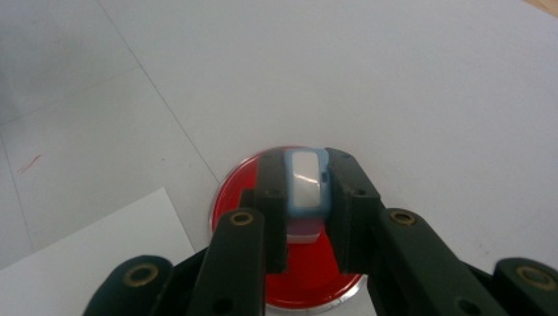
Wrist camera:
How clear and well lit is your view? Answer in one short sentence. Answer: The view is fairly evenly lit but a little soft and hazy.
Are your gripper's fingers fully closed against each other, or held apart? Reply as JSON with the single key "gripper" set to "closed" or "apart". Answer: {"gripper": "apart"}
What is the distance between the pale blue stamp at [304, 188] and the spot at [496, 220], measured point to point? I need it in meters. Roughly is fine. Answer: 0.12 m
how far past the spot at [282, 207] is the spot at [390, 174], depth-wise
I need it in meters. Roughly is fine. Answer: 0.08 m
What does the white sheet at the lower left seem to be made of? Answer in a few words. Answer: Paper or thin card
